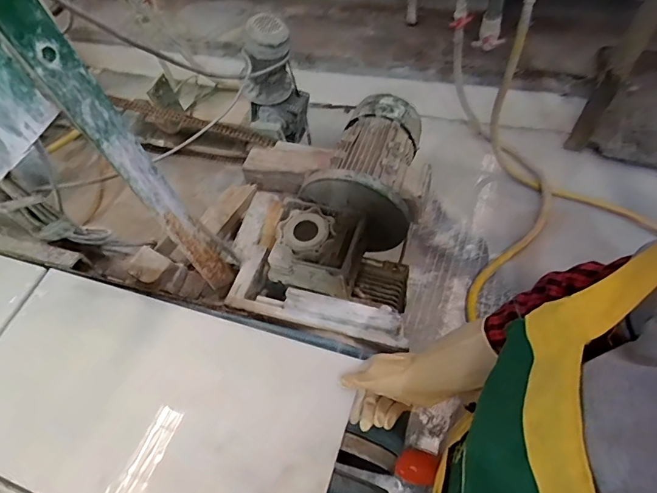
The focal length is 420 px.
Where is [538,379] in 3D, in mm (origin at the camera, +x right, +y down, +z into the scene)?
(142, 90, 283)

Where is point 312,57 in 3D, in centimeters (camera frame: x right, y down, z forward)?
(-8.8, -106.8, 237.2)

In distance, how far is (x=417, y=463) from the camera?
3.858 ft

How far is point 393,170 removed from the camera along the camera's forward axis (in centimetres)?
70.8

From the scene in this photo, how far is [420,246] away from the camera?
1611 millimetres

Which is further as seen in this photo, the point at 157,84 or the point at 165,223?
the point at 157,84

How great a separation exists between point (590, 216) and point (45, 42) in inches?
65.61

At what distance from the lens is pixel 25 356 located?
2.111ft

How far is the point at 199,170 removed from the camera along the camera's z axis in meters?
1.79

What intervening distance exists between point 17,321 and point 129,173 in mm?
389

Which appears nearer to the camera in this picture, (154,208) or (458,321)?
(154,208)

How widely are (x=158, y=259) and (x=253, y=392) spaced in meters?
0.40

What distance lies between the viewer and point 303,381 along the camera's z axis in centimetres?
61.6

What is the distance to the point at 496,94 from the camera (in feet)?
6.48

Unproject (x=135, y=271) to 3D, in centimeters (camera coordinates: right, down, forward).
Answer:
(-40.1, 5.3, 87.4)

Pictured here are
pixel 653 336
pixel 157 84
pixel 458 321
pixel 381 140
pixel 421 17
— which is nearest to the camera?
pixel 653 336

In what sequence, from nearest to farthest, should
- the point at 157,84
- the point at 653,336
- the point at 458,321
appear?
1. the point at 653,336
2. the point at 458,321
3. the point at 157,84

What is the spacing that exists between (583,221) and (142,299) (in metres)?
1.51

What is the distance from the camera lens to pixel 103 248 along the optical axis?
3.169 ft

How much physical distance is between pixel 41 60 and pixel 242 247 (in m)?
0.60

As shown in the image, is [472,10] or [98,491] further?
[472,10]

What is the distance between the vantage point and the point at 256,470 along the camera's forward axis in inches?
21.85
